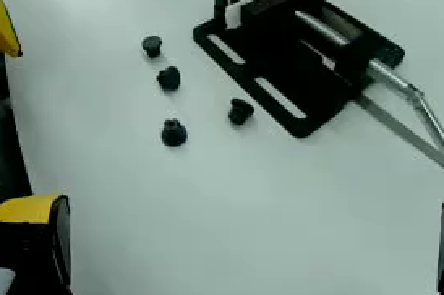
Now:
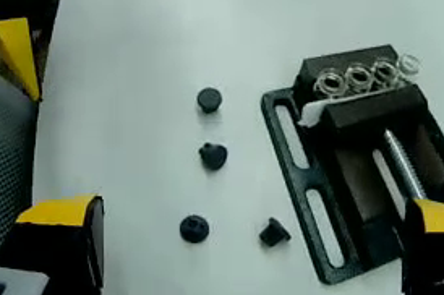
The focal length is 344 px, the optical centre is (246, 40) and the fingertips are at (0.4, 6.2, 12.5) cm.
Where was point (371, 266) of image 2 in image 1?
[332, 113]
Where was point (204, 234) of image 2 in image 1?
[183, 134]
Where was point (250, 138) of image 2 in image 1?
[193, 60]
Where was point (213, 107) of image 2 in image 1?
[156, 49]
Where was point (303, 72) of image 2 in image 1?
out of view
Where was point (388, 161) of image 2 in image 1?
[308, 37]
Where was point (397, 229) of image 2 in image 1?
[338, 74]
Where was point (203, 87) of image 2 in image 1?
[145, 37]
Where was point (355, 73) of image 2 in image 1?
out of view
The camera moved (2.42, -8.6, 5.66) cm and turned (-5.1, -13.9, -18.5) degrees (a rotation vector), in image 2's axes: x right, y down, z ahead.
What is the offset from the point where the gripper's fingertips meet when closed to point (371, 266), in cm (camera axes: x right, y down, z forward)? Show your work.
Match in image 1: (332, 113)
Lens distortion: too large to triangulate
Depth ~ 17.1 cm
Right of the camera ~ 7.9 cm
Down from the camera ~ 14.2 cm
Offset = (right, down, depth) - fingertips = (7.9, 14.2, 17.1) - (0.4, 6.2, 12.5) = (7.5, 8.0, 4.6) cm
Between the fingers? no
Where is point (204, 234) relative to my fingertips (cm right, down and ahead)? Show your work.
Match in image 1: (183, 134)
Lens distortion: too large to triangulate
Depth ~ 18.9 cm
Right of the camera ~ -2.6 cm
Down from the camera ~ 12.1 cm
Offset = (right, down, depth) - fingertips = (-2.6, 12.1, 18.9) - (0.4, 6.2, 12.5) = (-3.0, 5.9, 6.4) cm
Between the fingers? no
